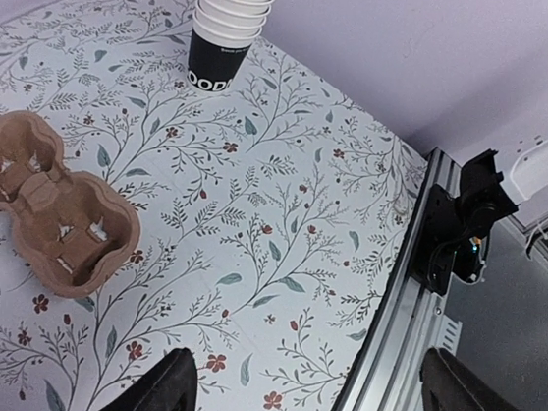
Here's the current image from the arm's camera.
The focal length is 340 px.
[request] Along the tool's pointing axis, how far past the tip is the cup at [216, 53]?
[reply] 0.341m
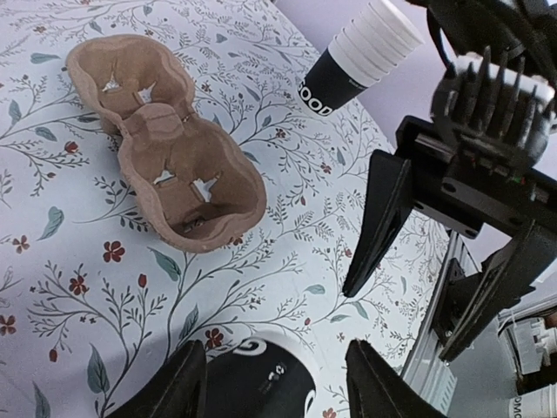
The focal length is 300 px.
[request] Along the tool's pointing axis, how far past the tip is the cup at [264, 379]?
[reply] 0.024m
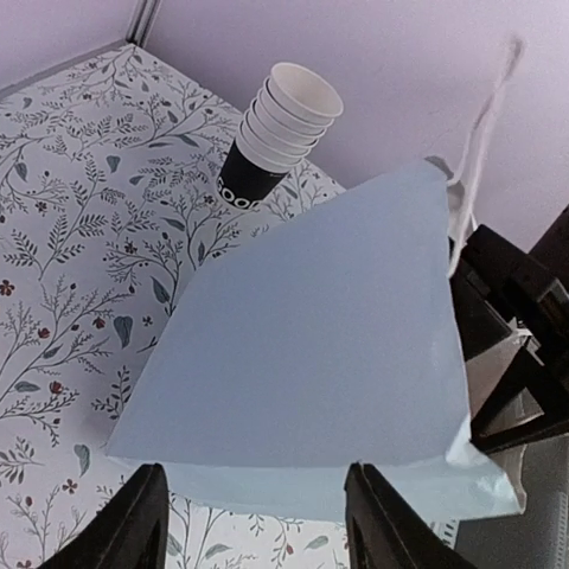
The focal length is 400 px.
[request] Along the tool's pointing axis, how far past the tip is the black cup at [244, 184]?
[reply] 0.421m
